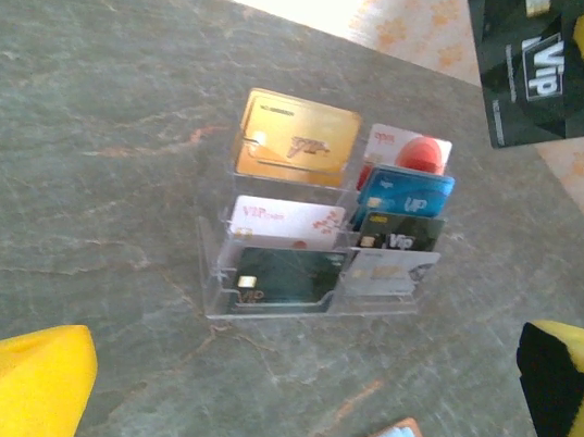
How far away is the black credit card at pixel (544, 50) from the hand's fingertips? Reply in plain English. Measured from the fingertips, the black credit card at pixel (544, 50) is 172 millimeters away.
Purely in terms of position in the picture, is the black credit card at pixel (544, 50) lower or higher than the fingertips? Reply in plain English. The black credit card at pixel (544, 50) is higher in the picture.
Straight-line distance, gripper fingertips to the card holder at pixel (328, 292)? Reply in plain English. Distance from the claw tips to the card holder at pixel (328, 292) is estimated at 241 millimeters.
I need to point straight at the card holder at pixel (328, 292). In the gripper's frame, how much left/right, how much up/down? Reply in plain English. The in-plane displacement from the gripper axis to the card holder at pixel (328, 292) amounts to 19 millimeters right and 145 millimeters down.
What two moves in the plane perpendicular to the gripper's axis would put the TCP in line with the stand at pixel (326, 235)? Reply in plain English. To line the gripper up with the stand at pixel (326, 235) in its own frame, it should move 16 millimeters right and 100 millimeters down.
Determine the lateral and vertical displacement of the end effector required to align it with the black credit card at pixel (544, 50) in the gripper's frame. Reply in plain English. Aligning the claw with the black credit card at pixel (544, 50) in the end effector's frame takes 105 millimeters right and 45 millimeters up.
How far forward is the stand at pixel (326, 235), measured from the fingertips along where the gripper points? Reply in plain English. Counting only the direction the gripper points, the stand at pixel (326, 235) is ahead of the jaw tips by 203 millimeters.
